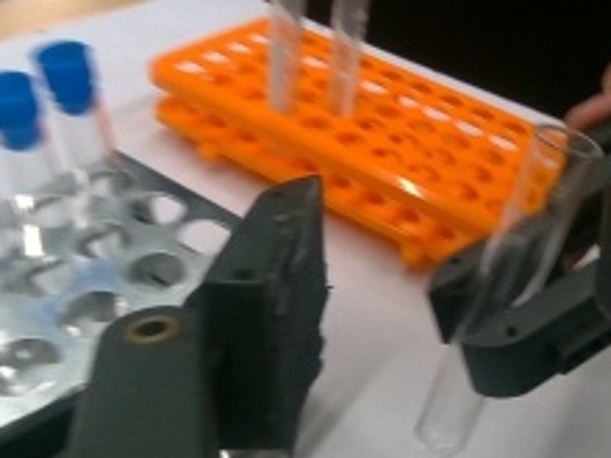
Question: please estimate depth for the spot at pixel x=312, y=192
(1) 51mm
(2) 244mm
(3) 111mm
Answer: 3

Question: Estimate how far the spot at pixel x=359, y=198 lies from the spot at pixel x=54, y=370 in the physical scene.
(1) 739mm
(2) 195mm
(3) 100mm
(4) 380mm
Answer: 2

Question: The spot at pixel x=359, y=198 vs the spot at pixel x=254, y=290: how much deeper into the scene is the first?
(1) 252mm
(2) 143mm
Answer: 1

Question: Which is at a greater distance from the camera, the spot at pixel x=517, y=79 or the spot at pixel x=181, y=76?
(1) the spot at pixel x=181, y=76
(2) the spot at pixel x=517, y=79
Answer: 2

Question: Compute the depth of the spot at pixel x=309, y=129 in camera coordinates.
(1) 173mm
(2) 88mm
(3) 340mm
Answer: 3

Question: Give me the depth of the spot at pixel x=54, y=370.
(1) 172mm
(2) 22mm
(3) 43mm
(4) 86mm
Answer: 1

